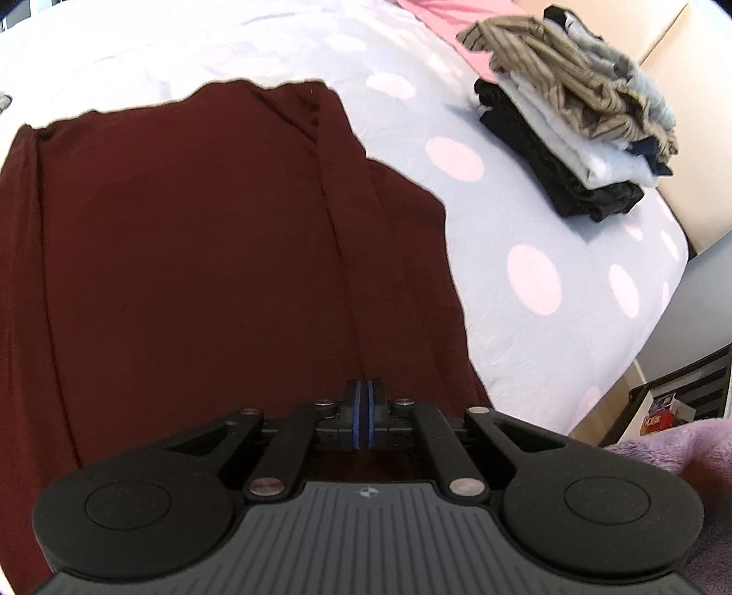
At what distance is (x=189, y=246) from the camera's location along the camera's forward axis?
0.199 meters

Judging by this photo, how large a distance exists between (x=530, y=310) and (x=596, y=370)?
10.2 centimetres

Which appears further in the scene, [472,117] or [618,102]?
[472,117]

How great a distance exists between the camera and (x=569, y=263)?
1.049ft

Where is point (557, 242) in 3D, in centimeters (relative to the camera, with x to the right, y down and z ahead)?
(21.0, -6.9, 32.9)

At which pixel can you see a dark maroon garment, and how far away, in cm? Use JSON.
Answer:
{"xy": [206, 238], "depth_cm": 20.5}

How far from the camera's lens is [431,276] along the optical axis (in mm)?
234

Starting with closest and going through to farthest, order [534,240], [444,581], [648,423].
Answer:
[444,581], [534,240], [648,423]

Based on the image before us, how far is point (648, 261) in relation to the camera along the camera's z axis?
1.335ft

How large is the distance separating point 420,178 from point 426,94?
19.9 centimetres

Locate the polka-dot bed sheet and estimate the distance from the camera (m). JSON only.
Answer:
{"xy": [525, 284], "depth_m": 0.281}

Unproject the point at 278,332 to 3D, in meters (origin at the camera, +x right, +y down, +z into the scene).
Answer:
(-0.052, 0.016, 0.193)

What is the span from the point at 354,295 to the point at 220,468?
0.159 metres

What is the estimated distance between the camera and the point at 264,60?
0.343 metres

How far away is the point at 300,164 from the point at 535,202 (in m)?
0.267

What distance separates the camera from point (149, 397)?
0.154 m

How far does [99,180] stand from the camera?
196 millimetres

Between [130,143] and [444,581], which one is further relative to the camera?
[130,143]

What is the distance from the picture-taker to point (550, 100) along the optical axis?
10.75 inches
